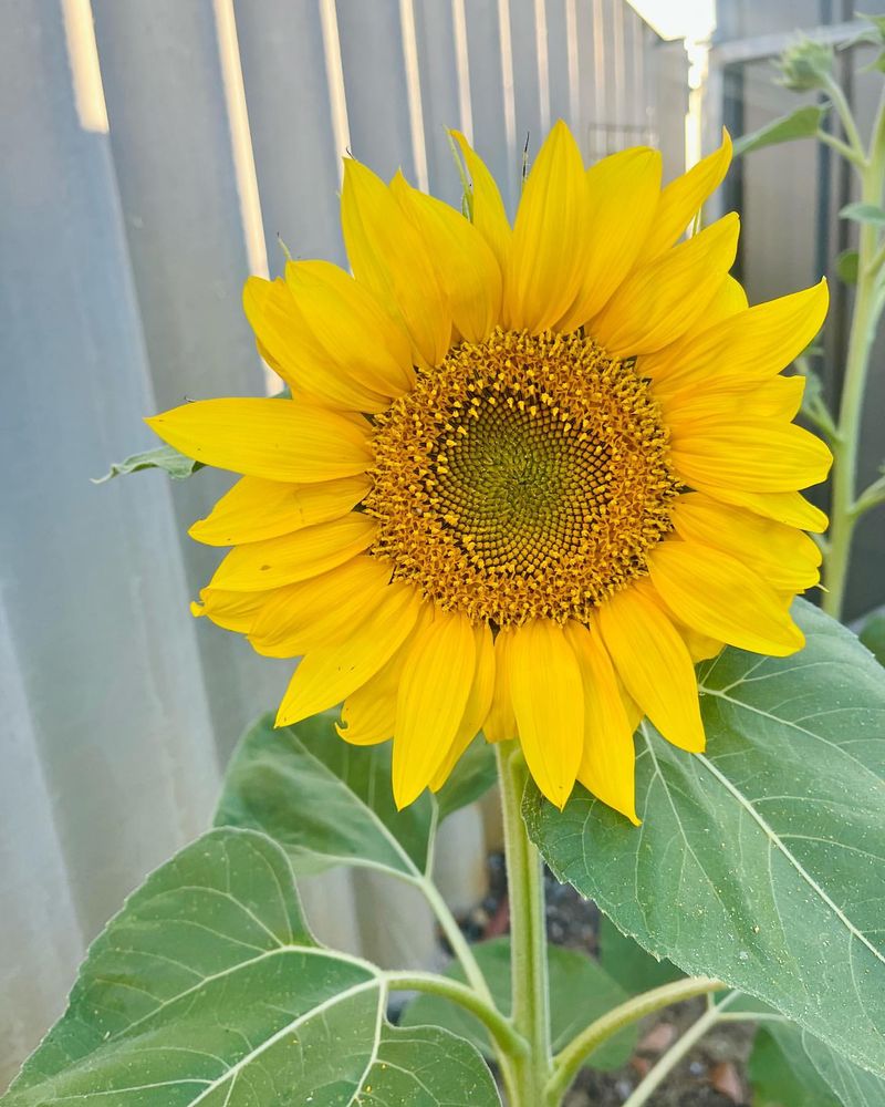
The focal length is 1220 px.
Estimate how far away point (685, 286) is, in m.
0.309
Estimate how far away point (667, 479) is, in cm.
33.2
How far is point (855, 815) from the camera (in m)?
0.318
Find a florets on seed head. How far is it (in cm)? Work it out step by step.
Location: (522, 478)
Endpoints: (370, 551), (662, 421)
Span in the image = √((662 - 370)² + (551 - 421)²) = 320 px
Physical span ≈ 8.9 cm
Depth = focal length · physical span / span in the image = 1220 · 8.9 / 320 = 33.9 cm
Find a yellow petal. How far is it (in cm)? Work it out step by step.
Location: (267, 437)
Endpoints: (145, 420), (371, 455)
Span in the image = √((371 - 145)² + (455 - 420)²) = 229 px
Physical span ≈ 5.9 cm
Depth = focal length · physical span / span in the image = 1220 · 5.9 / 229 = 31.4 cm
